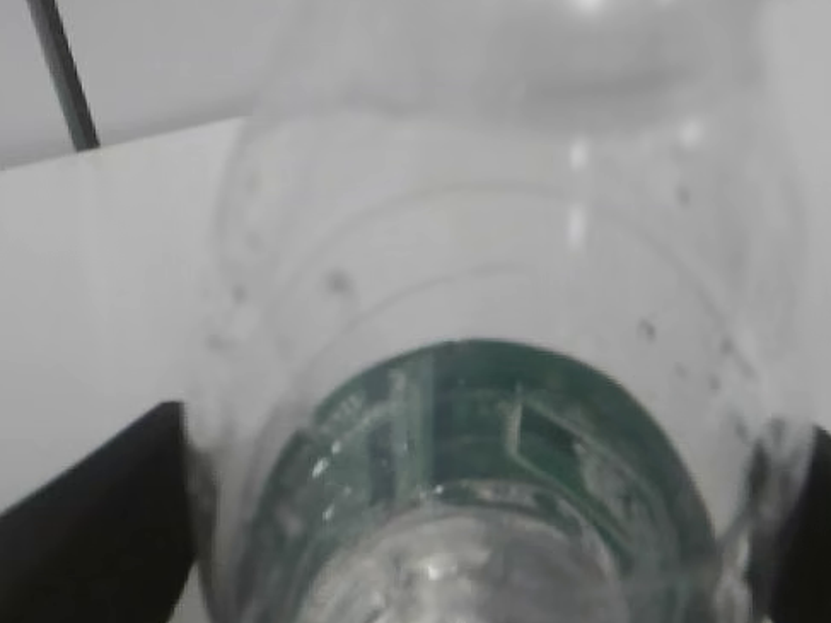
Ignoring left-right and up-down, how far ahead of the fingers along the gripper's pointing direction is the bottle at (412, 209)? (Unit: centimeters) 15.5 centimeters
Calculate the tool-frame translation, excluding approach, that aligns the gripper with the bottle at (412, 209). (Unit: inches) 0.9 inches left, then 0.8 inches down
